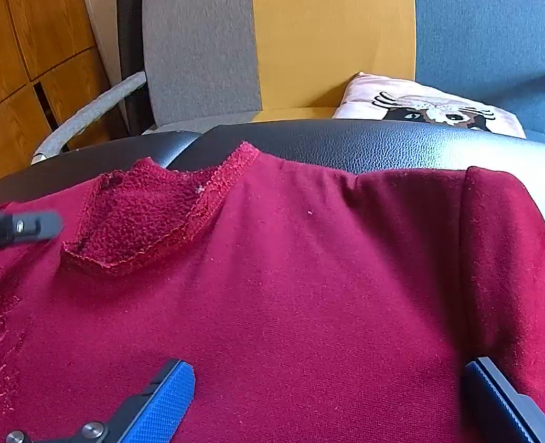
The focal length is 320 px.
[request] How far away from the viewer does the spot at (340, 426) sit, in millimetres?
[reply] 82 millimetres
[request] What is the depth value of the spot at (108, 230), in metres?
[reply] 0.167 metres
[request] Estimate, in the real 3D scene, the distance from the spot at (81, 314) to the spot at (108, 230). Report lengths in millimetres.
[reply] 51 millimetres
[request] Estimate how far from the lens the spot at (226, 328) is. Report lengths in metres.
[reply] 0.115 metres
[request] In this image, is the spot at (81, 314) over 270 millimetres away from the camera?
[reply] no
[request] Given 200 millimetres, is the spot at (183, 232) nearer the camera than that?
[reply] yes
